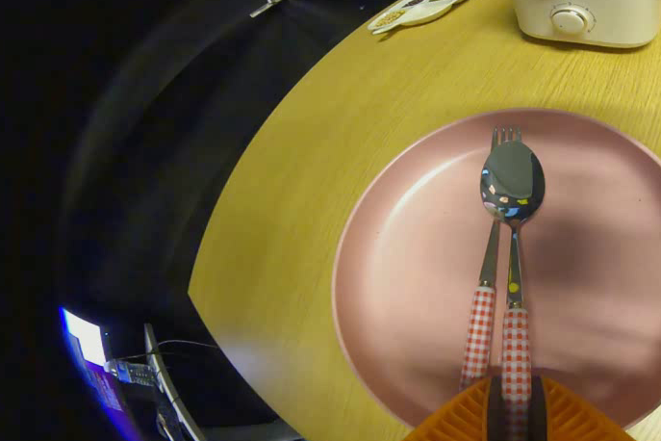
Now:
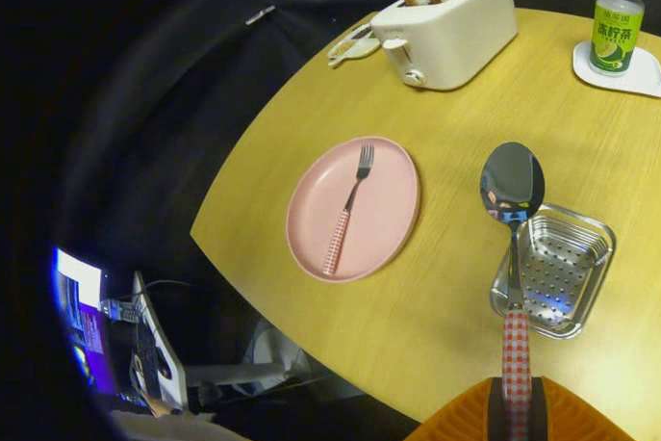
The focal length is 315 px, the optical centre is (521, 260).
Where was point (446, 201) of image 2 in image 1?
out of view
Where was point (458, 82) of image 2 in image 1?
[645, 36]
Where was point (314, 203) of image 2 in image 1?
[393, 259]
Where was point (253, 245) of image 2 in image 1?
[271, 336]
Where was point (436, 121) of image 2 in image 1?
[632, 94]
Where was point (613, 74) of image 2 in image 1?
out of view
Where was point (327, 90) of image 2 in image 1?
[377, 63]
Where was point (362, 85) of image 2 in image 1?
[442, 48]
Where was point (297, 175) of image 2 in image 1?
[341, 198]
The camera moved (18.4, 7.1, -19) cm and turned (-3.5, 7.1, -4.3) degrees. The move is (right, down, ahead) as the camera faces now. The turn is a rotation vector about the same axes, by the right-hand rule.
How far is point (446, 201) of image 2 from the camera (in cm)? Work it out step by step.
In image 1: out of view, so can't triangulate
Estimated depth ≈ 35.0 cm
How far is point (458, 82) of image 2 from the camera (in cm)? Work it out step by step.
In image 1: (645, 36)
Lens distortion: too large to triangulate
Estimated depth ≈ 37.1 cm
